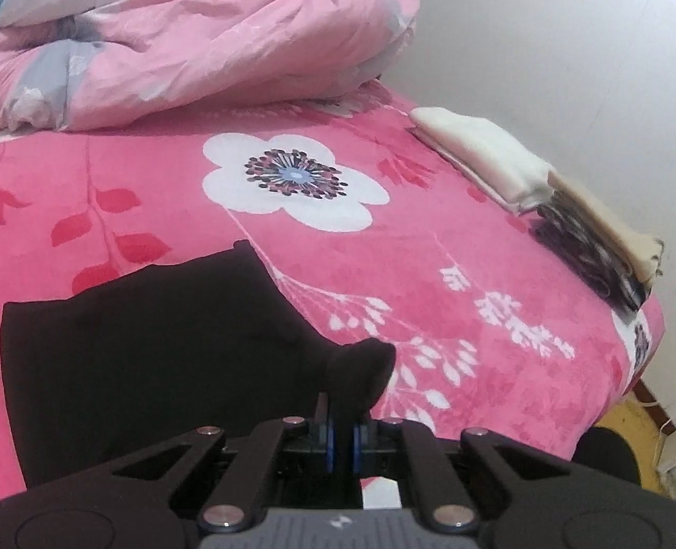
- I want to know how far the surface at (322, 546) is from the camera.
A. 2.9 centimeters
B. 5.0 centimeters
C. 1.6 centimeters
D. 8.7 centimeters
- B
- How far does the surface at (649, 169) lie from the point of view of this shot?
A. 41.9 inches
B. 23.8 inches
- A
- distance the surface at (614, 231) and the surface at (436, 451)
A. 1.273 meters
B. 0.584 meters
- B
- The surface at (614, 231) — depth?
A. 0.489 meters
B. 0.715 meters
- A
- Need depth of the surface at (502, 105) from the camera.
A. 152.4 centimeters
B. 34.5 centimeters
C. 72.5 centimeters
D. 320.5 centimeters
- A
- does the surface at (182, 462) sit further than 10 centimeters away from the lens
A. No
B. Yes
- A
